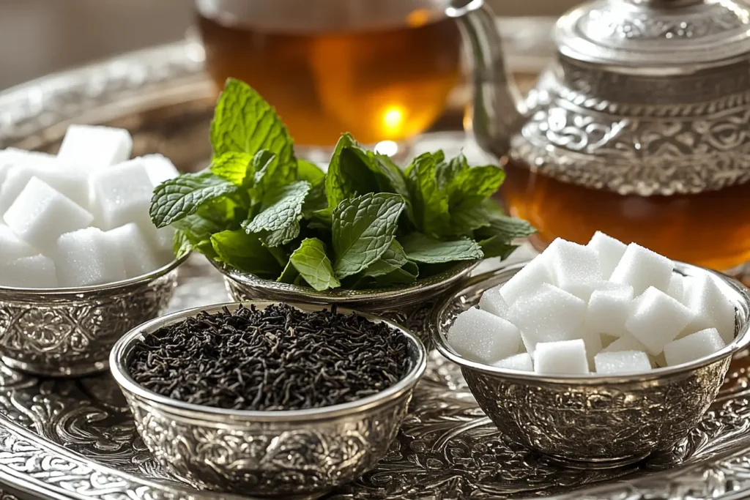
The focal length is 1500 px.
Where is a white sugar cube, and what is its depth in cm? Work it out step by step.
Position in the image: (548, 316)
Endpoints: (509, 321), (585, 309)
Size in the image = sqrt((585 - 509)**2 + (321 - 309)**2) = 77 px
Actual size ~ 2.1 cm
Distance = focal length * actual size / size in the image = 1500 * 2.1 / 77 = 40.9 cm
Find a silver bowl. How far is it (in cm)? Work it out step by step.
Position in the image: (368, 301)
Endpoints: (226, 288), (465, 277)
Size in the image = sqrt((465 - 226)**2 + (288 - 277)**2) = 239 px
Actual size ~ 7.0 cm
Distance = focal length * actual size / size in the image = 1500 * 7.0 / 239 = 43.9 cm
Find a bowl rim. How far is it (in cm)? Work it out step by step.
Position in the image: (260, 415)
Endpoints: (110, 366), (420, 377)
Size in the image = sqrt((420 - 110)**2 + (377 - 366)**2) = 310 px
Actual size ~ 8.1 cm
Distance = focal length * actual size / size in the image = 1500 * 8.1 / 310 = 39.2 cm
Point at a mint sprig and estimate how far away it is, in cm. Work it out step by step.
Position in the image: (330, 209)
Endpoints: (159, 187), (531, 232)
Size in the image = sqrt((531 - 159)**2 + (232 - 187)**2) = 375 px
Actual size ~ 11.3 cm
Distance = focal length * actual size / size in the image = 1500 * 11.3 / 375 = 45.2 cm
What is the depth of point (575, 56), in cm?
50.3
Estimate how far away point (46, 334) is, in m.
0.456
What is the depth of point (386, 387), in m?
0.395
